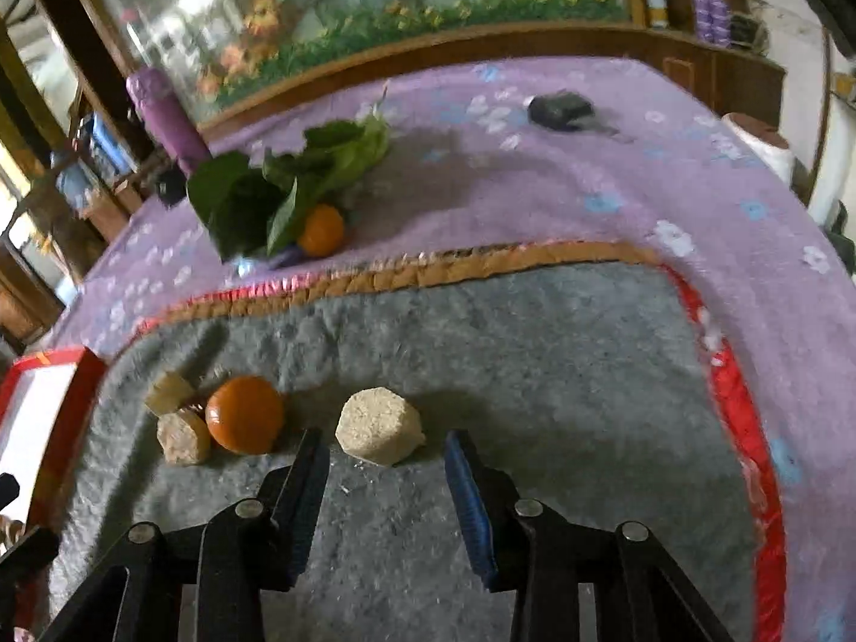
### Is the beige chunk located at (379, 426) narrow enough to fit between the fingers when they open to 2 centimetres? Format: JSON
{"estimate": false}

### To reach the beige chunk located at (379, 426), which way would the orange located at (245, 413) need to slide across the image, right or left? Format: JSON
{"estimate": "right"}

